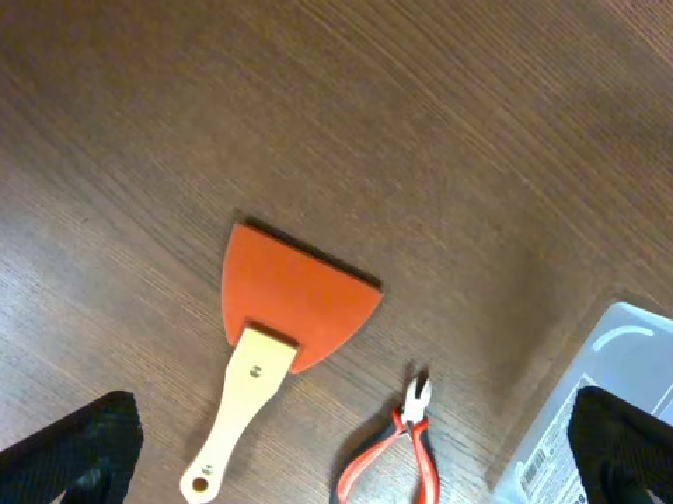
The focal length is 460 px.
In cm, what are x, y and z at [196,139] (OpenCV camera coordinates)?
(-8.1, -6.6, 27.1)

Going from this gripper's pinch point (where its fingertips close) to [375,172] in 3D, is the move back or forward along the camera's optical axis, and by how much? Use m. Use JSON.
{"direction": "forward", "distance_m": 0.174}

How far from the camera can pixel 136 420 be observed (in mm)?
96

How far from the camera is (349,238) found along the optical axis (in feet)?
0.91

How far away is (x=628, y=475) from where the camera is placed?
0.07m

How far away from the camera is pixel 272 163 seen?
10.68 inches

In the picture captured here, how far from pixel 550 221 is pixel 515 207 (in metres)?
0.02

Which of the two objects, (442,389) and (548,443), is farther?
(442,389)

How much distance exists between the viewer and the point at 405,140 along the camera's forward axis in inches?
10.44

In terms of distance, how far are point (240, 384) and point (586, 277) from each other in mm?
224

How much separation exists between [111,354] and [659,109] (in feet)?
1.21

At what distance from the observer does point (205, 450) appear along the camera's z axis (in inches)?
11.69

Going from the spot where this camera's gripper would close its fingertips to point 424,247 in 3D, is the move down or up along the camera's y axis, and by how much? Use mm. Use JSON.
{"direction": "up", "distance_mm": 37}

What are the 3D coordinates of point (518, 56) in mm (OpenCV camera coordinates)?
(104, -112, 254)

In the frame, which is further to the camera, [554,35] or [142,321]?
[142,321]

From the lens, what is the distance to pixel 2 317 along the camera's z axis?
297 mm

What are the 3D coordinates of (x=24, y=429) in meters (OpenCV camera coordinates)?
(-0.208, 0.118, 0.311)

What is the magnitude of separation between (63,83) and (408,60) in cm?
19.9

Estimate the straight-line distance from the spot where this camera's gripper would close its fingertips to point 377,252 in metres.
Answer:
0.19

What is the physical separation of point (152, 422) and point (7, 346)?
0.10 meters

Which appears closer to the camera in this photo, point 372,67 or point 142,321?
point 372,67

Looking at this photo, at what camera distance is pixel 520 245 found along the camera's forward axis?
0.896ft

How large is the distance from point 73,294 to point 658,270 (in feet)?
1.20

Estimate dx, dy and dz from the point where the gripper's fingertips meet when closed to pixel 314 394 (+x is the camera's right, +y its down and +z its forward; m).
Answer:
(-0.018, 0.059, 0.202)

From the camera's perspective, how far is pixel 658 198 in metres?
0.26
